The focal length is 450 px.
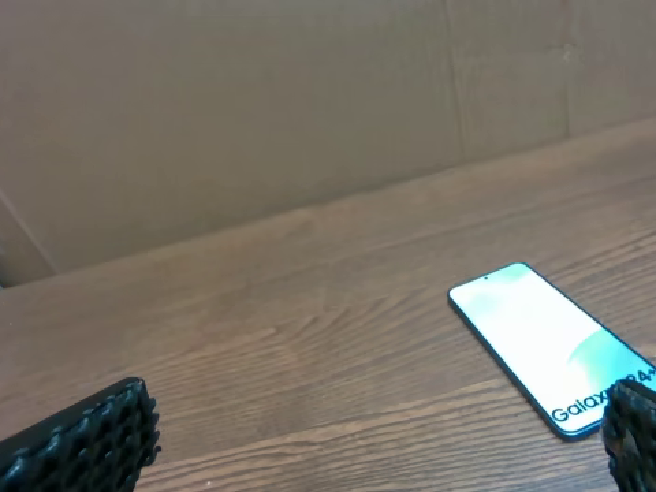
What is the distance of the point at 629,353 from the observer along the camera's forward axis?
26.3 cm

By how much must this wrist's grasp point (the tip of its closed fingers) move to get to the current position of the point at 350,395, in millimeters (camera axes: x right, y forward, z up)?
(9, 222, -73)

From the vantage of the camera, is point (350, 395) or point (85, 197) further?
point (85, 197)

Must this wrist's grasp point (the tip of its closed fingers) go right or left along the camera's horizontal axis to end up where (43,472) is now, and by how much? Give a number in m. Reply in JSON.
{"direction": "left", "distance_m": 0.047}

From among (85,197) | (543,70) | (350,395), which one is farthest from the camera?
(85,197)

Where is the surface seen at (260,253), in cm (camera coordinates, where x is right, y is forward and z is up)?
(-8.1, 55.0, -0.9)

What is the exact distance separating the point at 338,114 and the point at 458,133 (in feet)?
0.539

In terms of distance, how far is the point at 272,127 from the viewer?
1.978 feet

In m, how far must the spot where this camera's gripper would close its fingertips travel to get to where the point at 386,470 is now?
0.194

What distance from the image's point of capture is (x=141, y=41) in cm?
56.1

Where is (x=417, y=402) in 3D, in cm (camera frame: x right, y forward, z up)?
(6.0, 29.3, -10.5)

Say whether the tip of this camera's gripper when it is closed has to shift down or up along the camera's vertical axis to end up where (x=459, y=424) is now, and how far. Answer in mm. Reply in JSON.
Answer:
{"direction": "down", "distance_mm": 77}

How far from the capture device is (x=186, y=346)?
0.429 metres

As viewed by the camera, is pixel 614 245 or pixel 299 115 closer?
pixel 614 245

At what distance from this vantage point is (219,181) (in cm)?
64.8

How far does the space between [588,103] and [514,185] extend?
0.183 m

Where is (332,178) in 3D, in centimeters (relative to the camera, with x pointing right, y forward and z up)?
(0.8, 63.3, 9.6)

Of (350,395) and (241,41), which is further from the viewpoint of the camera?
(241,41)

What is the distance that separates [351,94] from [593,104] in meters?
0.327

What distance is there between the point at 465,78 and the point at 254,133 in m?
0.286

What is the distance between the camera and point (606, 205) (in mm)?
422

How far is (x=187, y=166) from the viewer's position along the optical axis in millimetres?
639

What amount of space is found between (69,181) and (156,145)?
0.148 meters

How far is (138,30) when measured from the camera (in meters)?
0.555

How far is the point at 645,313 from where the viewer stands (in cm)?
29.5

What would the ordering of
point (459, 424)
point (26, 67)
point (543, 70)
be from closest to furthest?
point (459, 424)
point (543, 70)
point (26, 67)

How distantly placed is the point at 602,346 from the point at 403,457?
0.482 ft
